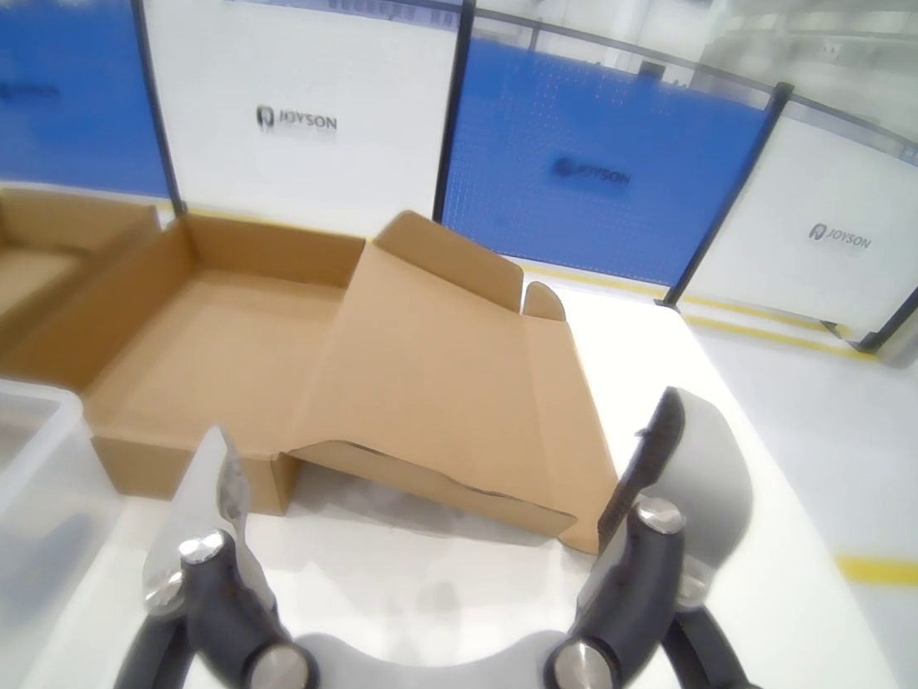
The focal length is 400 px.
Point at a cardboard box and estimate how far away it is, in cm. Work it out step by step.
Pixel: (394, 361)
Edges: (38, 325), (589, 393)
Size in the image = sqrt((589 - 38)**2 + (393 - 325)**2) = 555 px
Physical size ~ 49.0 cm
Distance from the camera = focal length * physical size / size in the image = 400 * 49.0 / 555 = 35.3 cm
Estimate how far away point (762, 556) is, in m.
0.318
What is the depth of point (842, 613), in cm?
28.9
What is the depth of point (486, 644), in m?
0.245
